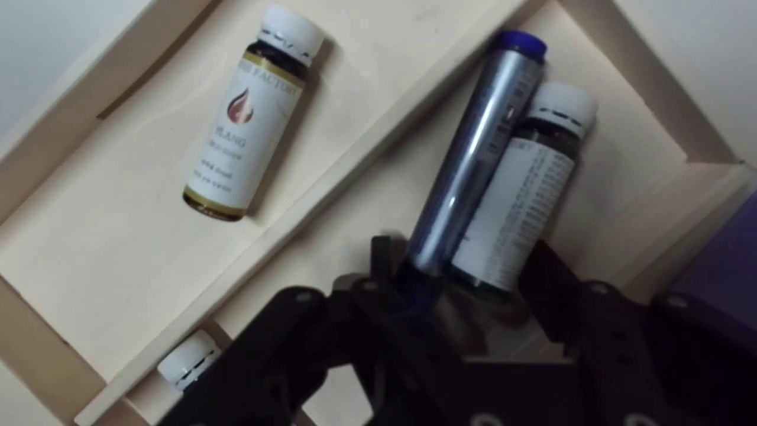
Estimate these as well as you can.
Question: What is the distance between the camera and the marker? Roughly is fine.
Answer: 6 inches

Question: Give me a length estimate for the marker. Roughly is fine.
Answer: 4 inches

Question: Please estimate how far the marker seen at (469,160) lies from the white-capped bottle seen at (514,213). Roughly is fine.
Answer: 1 inch

